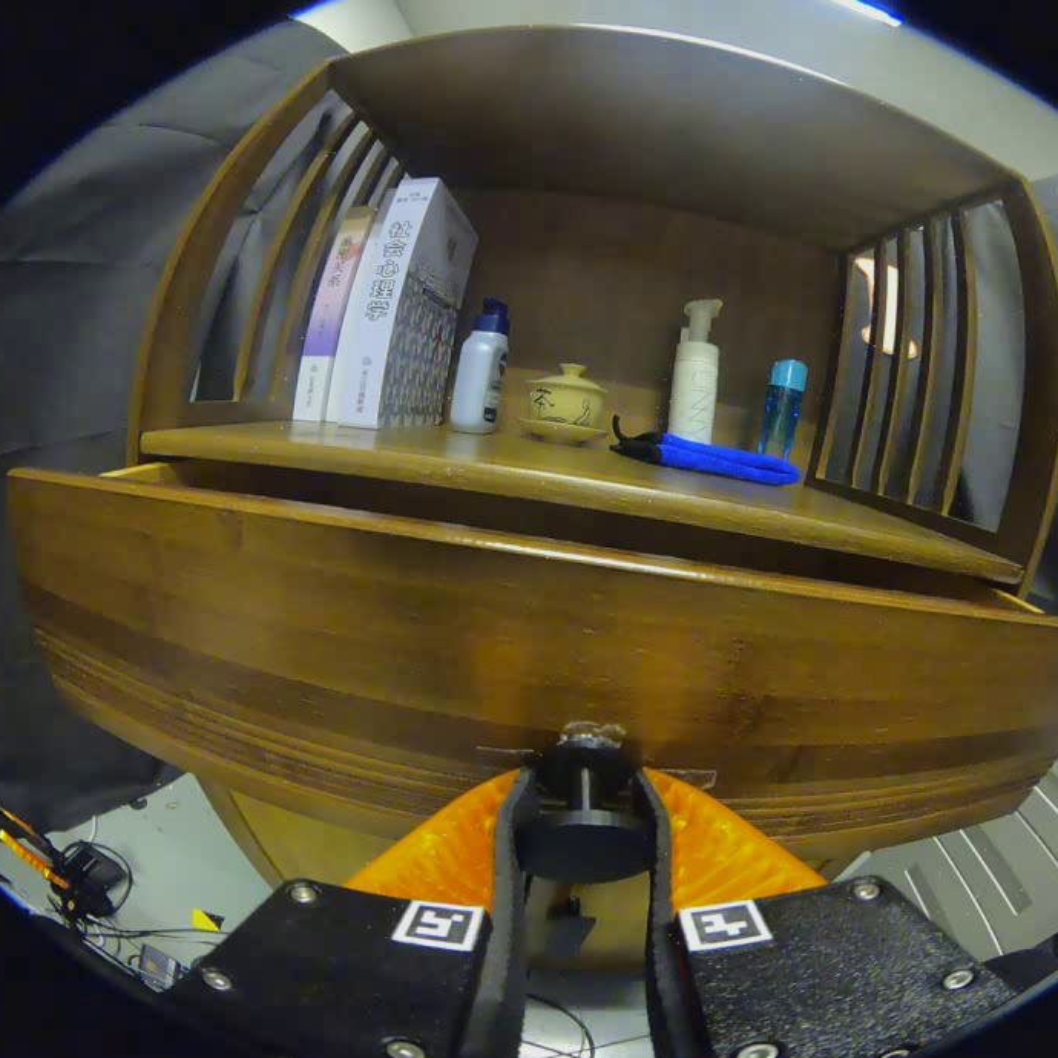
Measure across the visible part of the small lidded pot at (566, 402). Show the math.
True span: about 6.9 cm
Edge pixels: (523, 404), (603, 404)
Span in pixels = 603 - 523 = 80 px
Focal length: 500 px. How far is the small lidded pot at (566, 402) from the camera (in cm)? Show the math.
Distance = focal length * true span / span in pixels = 500 * 6.9 / 80 = 43.1 cm
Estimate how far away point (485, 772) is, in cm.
14.8
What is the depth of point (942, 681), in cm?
14.1
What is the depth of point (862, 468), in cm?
43.9
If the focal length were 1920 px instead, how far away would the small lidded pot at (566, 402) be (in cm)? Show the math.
Distance = focal length * true span / span in pixels = 1920 * 6.9 / 80 = 165.6 cm
